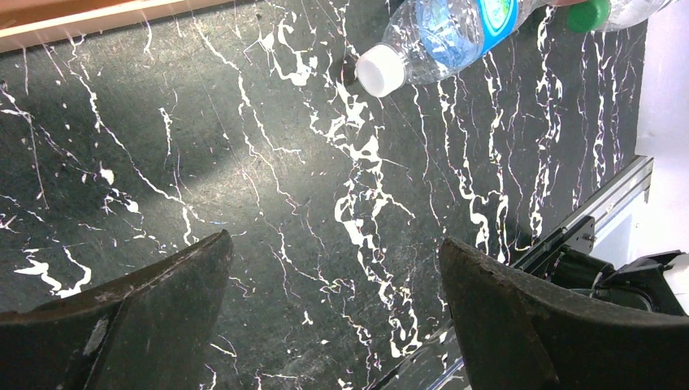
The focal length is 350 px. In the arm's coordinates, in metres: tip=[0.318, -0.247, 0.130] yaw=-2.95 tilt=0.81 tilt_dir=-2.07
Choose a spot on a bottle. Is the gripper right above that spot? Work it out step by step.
Bottle: pixel (589, 18)
Where the gripper would land: (245, 187)
Error right in the picture ≈ 0.332 m
Error up in the picture ≈ 0.131 m
Picture right, in the arm's axes = (cos(yaw), sin(yaw)) = (cos(-2.95), sin(-2.95)) = (-0.982, -0.190)
Picture up, in the arm's axes = (-sin(yaw), cos(yaw)) = (0.190, -0.982)
Move = error right · picture right + error up · picture up = 0.332 · (-0.982, -0.190) + 0.131 · (0.190, -0.982) = (-0.301, -0.192) m
Goal = tip + move = (0.318, -0.247) + (-0.301, -0.192) = (0.017, -0.439) m
Distance to move = √((-0.301)² + (-0.192)²) = 0.357 m
Lined up (within 0.02 m)? 0.357 ≥ 0.02, so no
